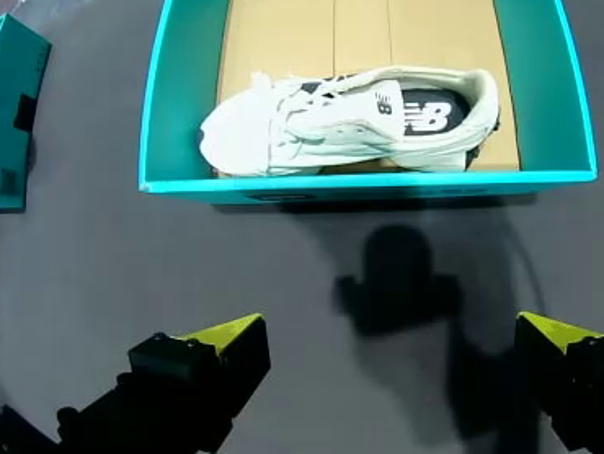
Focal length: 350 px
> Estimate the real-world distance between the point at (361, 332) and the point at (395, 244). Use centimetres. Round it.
approximately 10 centimetres
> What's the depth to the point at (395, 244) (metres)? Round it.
approximately 0.36 metres
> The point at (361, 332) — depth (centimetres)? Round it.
approximately 37 centimetres
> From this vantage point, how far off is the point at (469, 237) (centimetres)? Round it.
approximately 34 centimetres
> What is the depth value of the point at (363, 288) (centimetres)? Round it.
approximately 36 centimetres
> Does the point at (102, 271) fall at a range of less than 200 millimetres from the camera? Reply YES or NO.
NO
